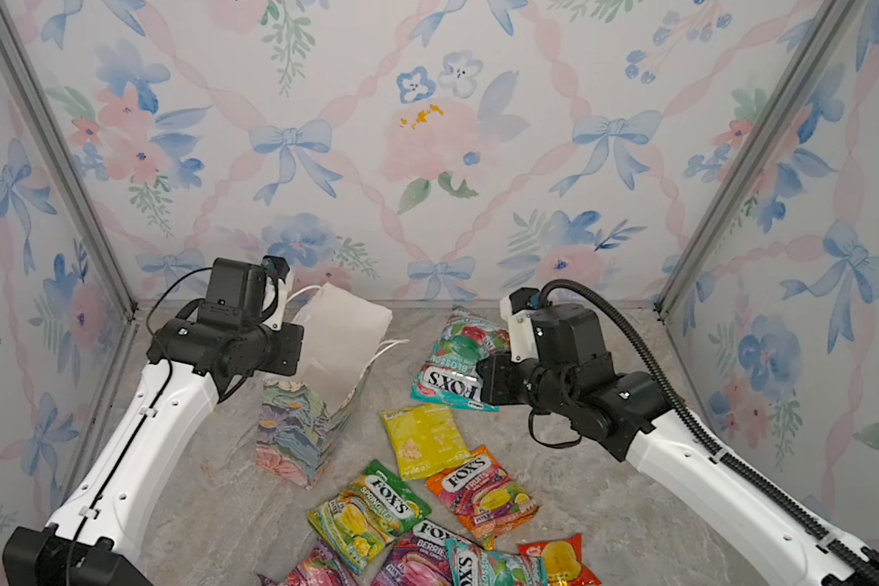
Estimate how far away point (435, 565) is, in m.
0.841
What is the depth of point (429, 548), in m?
0.863
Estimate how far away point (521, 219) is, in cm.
111.3
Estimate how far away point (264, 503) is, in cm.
94.3
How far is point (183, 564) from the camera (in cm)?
87.9
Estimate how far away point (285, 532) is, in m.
0.910
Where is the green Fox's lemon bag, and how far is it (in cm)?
(359, 525), 88.3 cm
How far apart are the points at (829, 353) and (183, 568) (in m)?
1.027
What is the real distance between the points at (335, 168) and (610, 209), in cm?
53.9
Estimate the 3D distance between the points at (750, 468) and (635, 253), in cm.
78.6
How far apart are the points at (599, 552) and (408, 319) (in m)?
0.578
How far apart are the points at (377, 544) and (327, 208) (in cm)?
62.4
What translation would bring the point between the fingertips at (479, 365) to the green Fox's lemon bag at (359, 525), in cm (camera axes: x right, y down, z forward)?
-17.2, 25.1, 7.9
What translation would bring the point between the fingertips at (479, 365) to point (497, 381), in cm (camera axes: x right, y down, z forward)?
0.1, 1.9, -10.6
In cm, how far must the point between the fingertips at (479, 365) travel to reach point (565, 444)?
17.9
